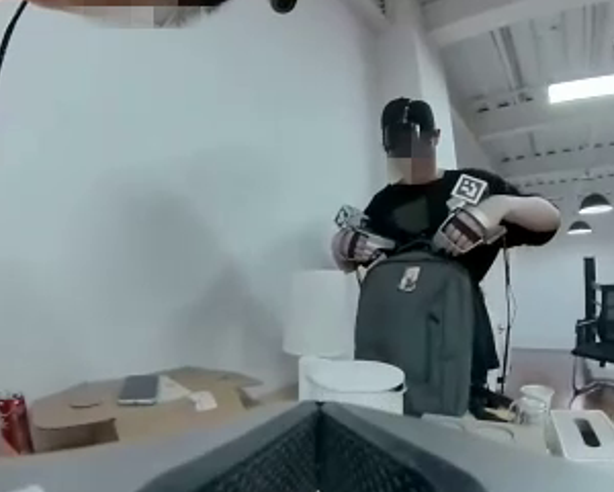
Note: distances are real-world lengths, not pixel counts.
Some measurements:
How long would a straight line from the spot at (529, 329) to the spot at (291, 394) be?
Around 5238 mm.
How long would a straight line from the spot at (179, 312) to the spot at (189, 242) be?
Around 179 mm.
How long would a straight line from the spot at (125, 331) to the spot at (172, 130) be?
Around 515 mm.
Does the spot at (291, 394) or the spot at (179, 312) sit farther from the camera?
That would be the spot at (291, 394).
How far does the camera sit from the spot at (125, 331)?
Looks like 635 mm.
